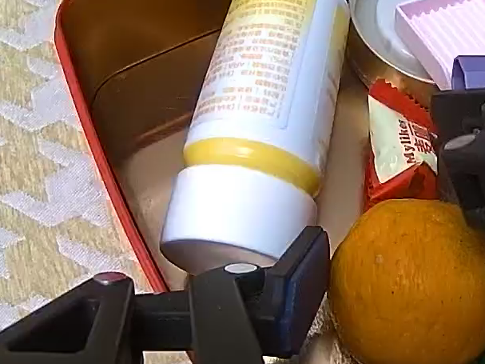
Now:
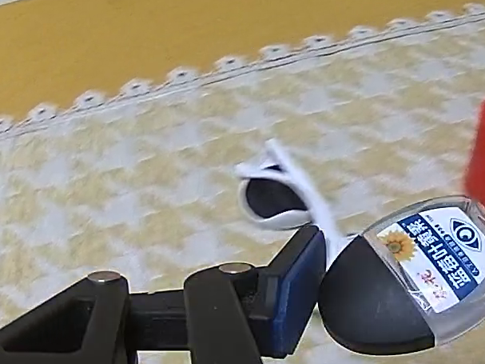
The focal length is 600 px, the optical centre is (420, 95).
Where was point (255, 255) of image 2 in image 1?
out of view
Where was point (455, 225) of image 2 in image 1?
out of view
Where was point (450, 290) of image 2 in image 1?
out of view
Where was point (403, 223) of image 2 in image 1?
out of view
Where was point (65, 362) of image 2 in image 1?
on the gripper
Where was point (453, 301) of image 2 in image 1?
out of view
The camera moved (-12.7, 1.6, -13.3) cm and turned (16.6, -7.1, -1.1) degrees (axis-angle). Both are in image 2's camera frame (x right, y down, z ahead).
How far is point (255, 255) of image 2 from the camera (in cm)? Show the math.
Same point in image 1: out of view, so can't triangulate
Depth ≈ 29.5 cm
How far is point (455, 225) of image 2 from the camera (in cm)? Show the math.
Same point in image 1: out of view, so can't triangulate
Depth ≈ 14.9 cm
